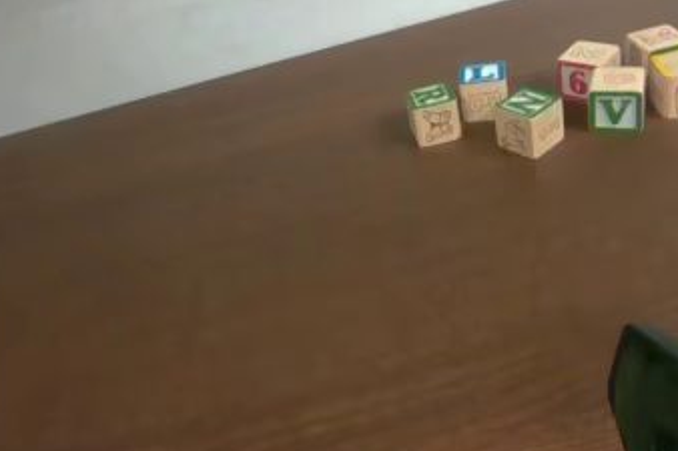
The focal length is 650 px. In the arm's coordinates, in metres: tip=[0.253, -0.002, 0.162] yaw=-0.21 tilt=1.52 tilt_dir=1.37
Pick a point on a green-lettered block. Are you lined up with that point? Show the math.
Green-lettered block: at (530, 121)
Spot straight below the gripper: below the picture
Gap right in the picture ≈ 0.111 m
Gap up in the picture ≈ 0.278 m
Picture right, in the arm's axes = (cos(yaw), sin(yaw)) = (cos(-0.21), sin(-0.21)) = (0.978, -0.208)
Picture up, in the arm's axes = (-sin(yaw), cos(yaw)) = (0.208, 0.978)
Move = gap right × picture right + gap up × picture up = 0.111 × (0.978, -0.208) + 0.278 × (0.208, 0.978) = (0.166, 0.249) m
Goal = tip + move = (0.253, -0.002) + (0.166, 0.249) = (0.419, 0.247) m
Distance to move = √(0.166² + 0.249²) = 0.299 m
Lined up (within 0.02 m)? 0.299 ≥ 0.02, so no
